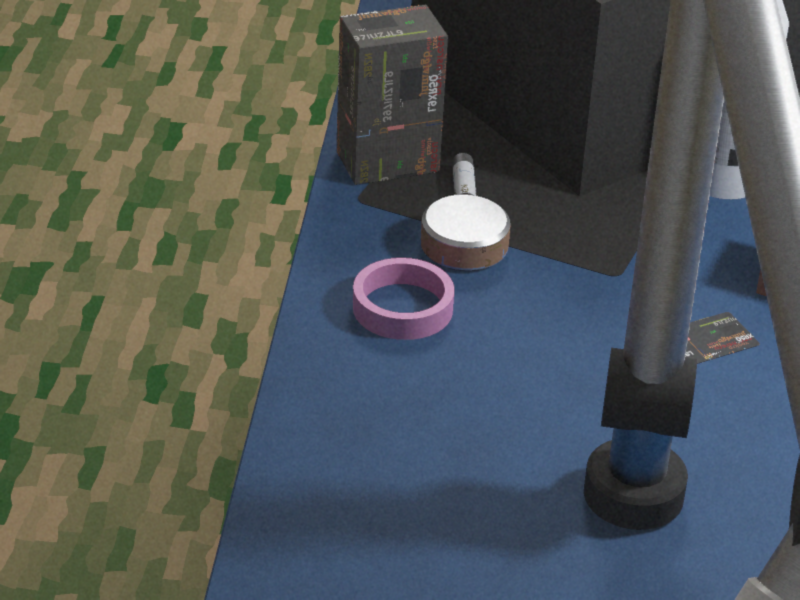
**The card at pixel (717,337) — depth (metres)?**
1.91

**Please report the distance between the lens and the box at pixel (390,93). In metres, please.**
2.03

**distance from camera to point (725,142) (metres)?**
2.05

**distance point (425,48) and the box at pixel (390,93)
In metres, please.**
0.06

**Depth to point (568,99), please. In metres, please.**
2.04

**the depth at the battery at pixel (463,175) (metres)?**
2.06

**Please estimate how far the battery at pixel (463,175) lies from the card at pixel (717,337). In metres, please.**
0.32

